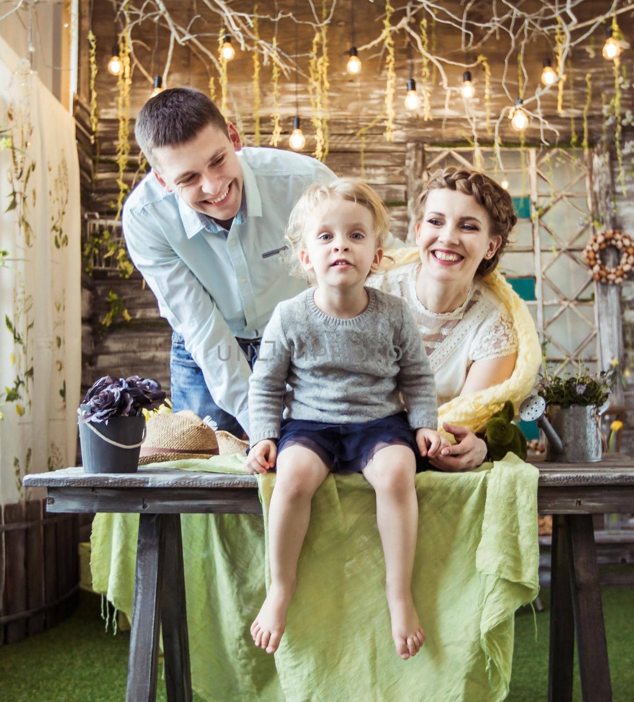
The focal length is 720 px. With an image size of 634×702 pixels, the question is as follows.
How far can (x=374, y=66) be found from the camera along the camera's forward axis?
486cm

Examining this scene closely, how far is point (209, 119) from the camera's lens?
1.70 metres

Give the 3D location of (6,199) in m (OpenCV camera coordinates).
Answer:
(-1.14, -0.56, 2.64)

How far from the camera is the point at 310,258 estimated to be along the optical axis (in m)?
1.46

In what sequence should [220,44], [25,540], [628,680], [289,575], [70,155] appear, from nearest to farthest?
[289,575]
[628,680]
[25,540]
[70,155]
[220,44]

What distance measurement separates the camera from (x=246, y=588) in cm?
174

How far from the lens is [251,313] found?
2123 millimetres

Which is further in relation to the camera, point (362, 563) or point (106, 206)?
point (106, 206)

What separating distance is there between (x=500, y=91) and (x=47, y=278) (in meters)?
3.36

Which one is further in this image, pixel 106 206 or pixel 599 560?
pixel 106 206

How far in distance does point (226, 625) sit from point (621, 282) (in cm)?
390

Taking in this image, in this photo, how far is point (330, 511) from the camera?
4.52 ft

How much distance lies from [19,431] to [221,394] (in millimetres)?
1176

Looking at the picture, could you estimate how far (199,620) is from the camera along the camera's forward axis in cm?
181

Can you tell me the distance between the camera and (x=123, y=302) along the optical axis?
4742mm

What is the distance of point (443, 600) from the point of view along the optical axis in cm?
139

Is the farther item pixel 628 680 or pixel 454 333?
pixel 628 680

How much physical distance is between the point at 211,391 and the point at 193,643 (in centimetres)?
64

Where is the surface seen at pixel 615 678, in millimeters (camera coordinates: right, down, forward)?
(927, 1015, 2230)

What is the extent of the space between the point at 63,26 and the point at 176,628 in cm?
328

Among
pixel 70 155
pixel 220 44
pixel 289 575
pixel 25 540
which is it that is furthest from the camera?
pixel 220 44

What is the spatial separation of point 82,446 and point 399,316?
0.69 m

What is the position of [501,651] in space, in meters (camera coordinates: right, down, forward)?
(0.35, 0.56, 1.35)
